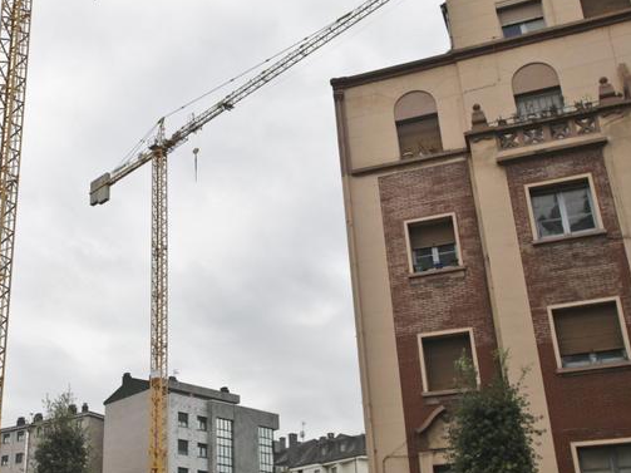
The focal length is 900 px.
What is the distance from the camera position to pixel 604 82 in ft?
83.4

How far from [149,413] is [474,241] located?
160 feet

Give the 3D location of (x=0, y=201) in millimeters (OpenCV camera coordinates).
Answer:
(-16376, -1863, 45069)

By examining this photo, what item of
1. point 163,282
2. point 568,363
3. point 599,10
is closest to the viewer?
point 568,363

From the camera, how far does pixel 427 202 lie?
83.3 feet

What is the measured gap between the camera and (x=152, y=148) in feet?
257

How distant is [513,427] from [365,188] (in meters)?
10.0

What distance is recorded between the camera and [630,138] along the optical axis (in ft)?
78.8

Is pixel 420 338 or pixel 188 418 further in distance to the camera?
pixel 188 418

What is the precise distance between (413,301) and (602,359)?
459cm

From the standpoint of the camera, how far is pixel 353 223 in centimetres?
2577

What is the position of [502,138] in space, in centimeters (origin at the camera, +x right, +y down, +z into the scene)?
(469, -253, 2479)

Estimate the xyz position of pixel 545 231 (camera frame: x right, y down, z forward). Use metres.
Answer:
(5.51, -0.11, 23.79)

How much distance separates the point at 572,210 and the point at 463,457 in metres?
8.56

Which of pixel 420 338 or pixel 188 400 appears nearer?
pixel 420 338

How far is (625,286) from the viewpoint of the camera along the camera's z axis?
2256 centimetres

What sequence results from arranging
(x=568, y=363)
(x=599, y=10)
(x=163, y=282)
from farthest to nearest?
(x=163, y=282)
(x=599, y=10)
(x=568, y=363)

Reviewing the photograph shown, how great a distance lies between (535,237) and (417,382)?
455 cm

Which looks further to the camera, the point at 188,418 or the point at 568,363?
the point at 188,418

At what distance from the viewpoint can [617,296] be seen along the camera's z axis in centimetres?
2245

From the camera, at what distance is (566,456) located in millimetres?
21253

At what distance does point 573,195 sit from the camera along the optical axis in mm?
24054

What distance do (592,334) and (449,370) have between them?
3332mm
